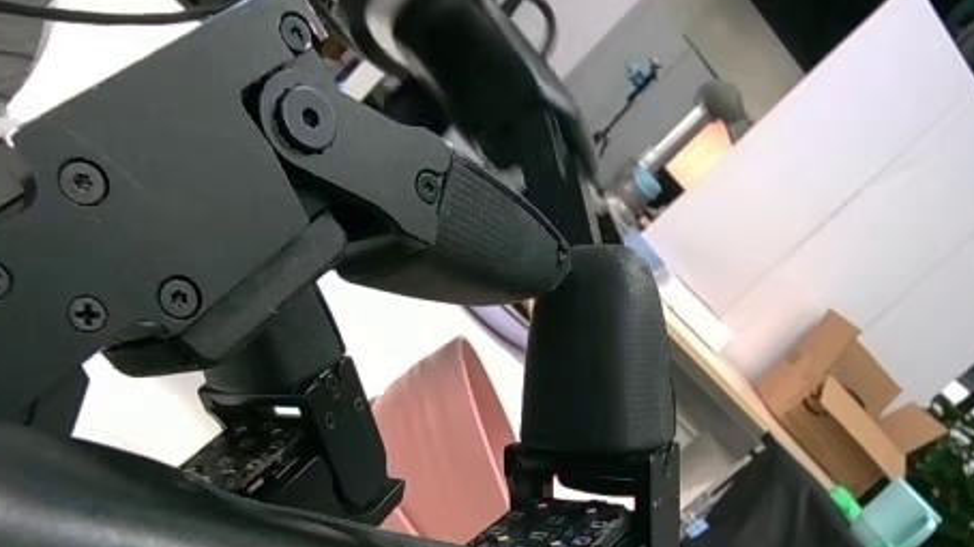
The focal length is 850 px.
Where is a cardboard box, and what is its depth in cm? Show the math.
Pixel: (829, 393)
Endpoints: (794, 348), (904, 471)
Apparent size = √((904 - 794)² + (471 - 348)²) = 165 px
True size ≈ 40.4 cm
Depth = focal length × true size / apparent size = 850 × 40.4 / 165 = 208.1 cm
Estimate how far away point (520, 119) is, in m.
0.312
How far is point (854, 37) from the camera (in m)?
1.952
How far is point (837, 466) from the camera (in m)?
2.091
